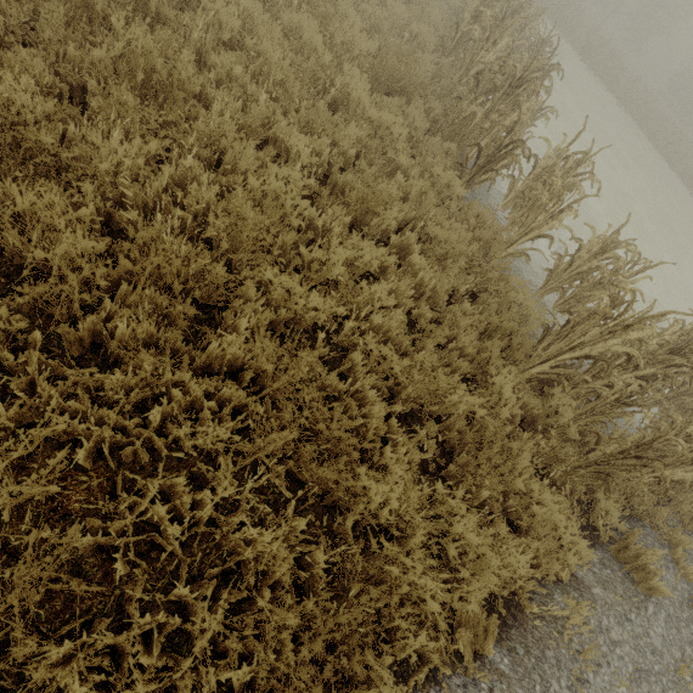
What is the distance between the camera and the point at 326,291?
4.40 metres

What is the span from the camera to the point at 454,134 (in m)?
7.56

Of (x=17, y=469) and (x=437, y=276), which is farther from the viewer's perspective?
(x=437, y=276)

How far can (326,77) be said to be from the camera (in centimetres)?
599

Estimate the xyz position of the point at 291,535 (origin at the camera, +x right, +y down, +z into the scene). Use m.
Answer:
(-0.40, 1.39, 2.84)

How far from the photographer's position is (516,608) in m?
3.41

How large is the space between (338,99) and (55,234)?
497cm

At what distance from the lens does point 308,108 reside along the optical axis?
5594 mm

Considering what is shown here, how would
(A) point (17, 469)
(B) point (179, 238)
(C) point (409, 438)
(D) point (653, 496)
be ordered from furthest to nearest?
(D) point (653, 496), (C) point (409, 438), (B) point (179, 238), (A) point (17, 469)

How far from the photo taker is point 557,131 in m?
14.7

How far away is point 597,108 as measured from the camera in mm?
24634

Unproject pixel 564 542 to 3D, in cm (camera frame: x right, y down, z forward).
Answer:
(211, 190, 361)

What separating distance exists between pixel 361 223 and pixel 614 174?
18615mm

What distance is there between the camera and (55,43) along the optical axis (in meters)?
3.67

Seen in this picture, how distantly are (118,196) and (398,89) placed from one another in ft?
18.2

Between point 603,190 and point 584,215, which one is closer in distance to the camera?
point 584,215

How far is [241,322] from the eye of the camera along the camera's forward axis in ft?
10.9

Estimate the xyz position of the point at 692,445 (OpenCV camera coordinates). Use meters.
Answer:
(4.52, 1.30, 4.84)

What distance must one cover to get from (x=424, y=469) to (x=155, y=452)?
2.50 meters

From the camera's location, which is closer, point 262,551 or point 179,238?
point 262,551

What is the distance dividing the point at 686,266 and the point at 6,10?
904 inches

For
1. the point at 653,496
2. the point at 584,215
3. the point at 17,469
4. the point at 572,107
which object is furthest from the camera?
the point at 572,107

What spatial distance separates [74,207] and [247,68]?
3346 millimetres
